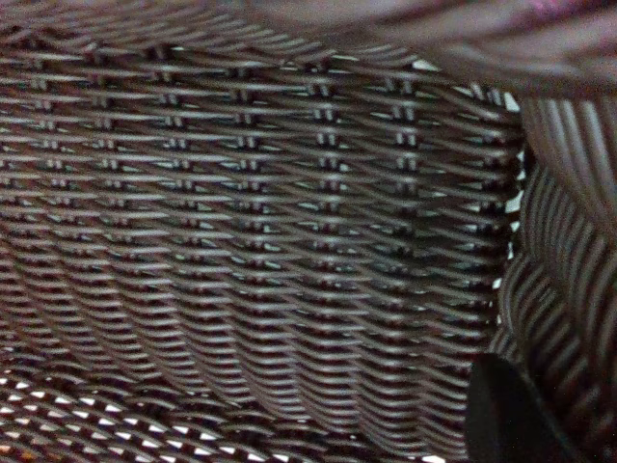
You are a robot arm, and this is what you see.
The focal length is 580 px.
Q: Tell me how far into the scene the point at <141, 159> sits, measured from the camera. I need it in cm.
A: 20.2cm
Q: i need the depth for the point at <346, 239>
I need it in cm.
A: 19.1cm
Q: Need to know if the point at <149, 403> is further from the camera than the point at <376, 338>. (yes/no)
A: yes
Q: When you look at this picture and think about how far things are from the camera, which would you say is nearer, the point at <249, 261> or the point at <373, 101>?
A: the point at <373, 101>
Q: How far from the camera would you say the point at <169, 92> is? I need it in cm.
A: 19.0cm
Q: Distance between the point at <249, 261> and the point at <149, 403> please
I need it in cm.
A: 8.7cm
